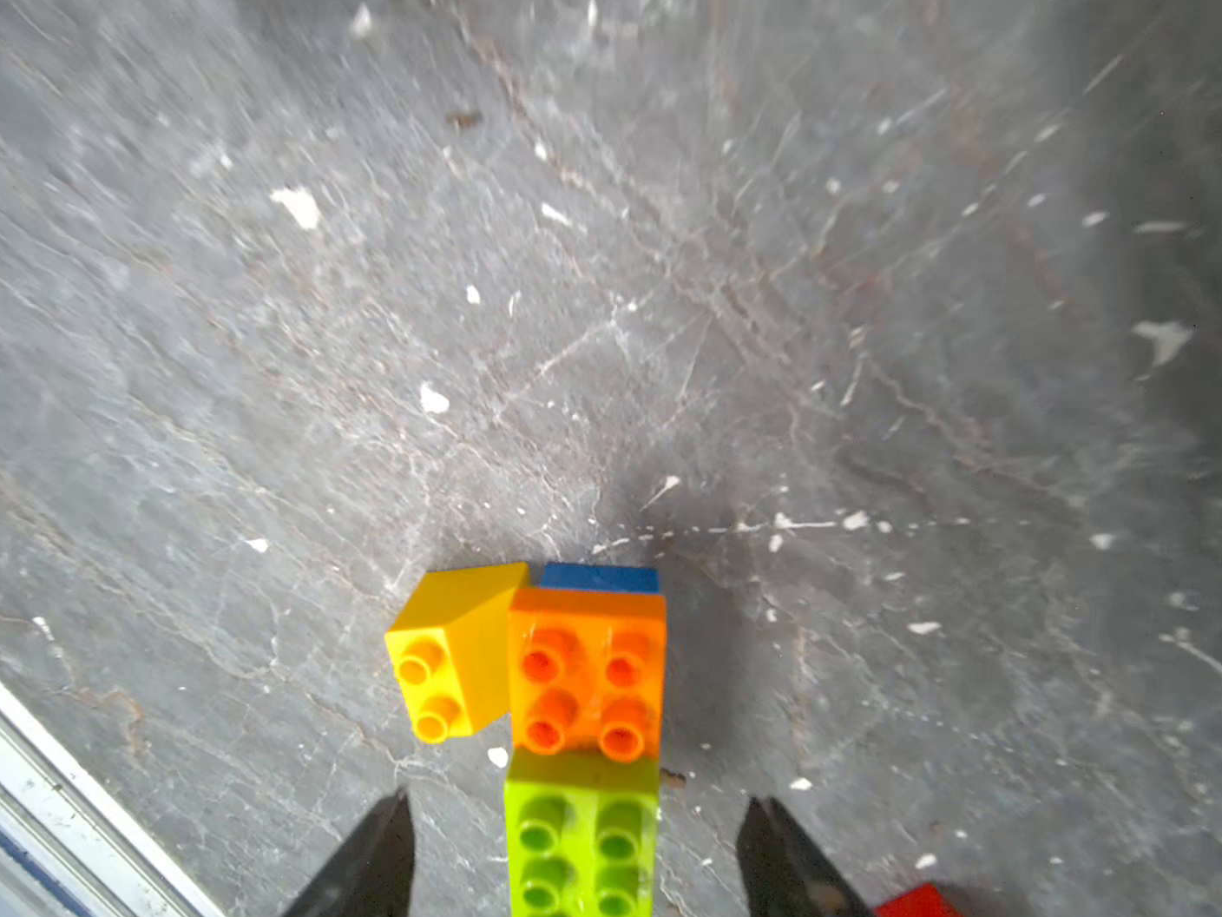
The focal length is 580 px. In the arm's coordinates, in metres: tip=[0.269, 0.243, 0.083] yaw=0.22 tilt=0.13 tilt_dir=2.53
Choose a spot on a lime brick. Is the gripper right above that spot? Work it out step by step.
Lime brick: at (581, 883)
Going straight down, the gripper lands at: (600, 711)
Offset right in the image ≈ -0.002 m
Offset up in the image ≈ -0.037 m
Image right, in the arm's axes = (cos(yaw), sin(yaw)) = (cos(0.22), sin(0.22)) = (0.976, 0.218)
Image up, in the arm's axes = (-sin(yaw), cos(yaw)) = (-0.218, 0.976)
Move = offset right × image right + offset up × image up = -0.002 × (0.976, 0.218) + (-0.037) × (-0.218, 0.976) = (0.006, -0.037) m
Goal = tip + move = (0.269, 0.243) + (0.006, -0.037) = (0.275, 0.206) m
Distance to move = √(0.006² + (-0.037)²) = 0.037 m
Lined up (within 0.02 m)? 0.037 ≥ 0.02, so no
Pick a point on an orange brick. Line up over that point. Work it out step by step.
Orange brick: at (585, 680)
Going straight down, the gripper lands at: (600, 711)
Offset right in the image ≈ -0.003 m
Offset up in the image ≈ 0.006 m
Image right, in the arm's axes = (cos(yaw), sin(yaw)) = (cos(0.22), sin(0.22)) = (0.976, 0.218)
Image up, in the arm's axes = (-sin(yaw), cos(yaw)) = (-0.218, 0.976)
Move = offset right × image right + offset up × image up = -0.003 × (0.976, 0.218) + 0.006 × (-0.218, 0.976) = (-0.004, 0.005) m
Goal = tip + move = (0.269, 0.243) + (-0.004, 0.005) = (0.265, 0.248) m
Distance to move = √((-0.004)² + 0.005²) = 0.006 m
Already lined up (within 0.02 m)? 0.006 < 0.02, so yes
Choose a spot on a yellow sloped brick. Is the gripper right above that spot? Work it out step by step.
Yellow sloped brick: at (457, 648)
Going straight down, the gripper lands at: (600, 711)
Offset right in the image ≈ -0.037 m
Offset up in the image ≈ -0.005 m (measured parallel to the ground, though from here the point appears above the landing spot)
Image right, in the arm's axes = (cos(yaw), sin(yaw)) = (cos(0.22), sin(0.22)) = (0.976, 0.218)
Image up, in the arm's axes = (-sin(yaw), cos(yaw)) = (-0.218, 0.976)
Move = offset right × image right + offset up × image up = -0.037 × (0.976, 0.218) + (-0.005) × (-0.218, 0.976) = (-0.035, -0.013) m
Goal = tip + move = (0.269, 0.243) + (-0.035, -0.013) = (0.234, 0.230) m
Distance to move = √((-0.035)² + (-0.013)²) = 0.037 m
Lined up (within 0.02 m)? 0.037 ≥ 0.02, so no
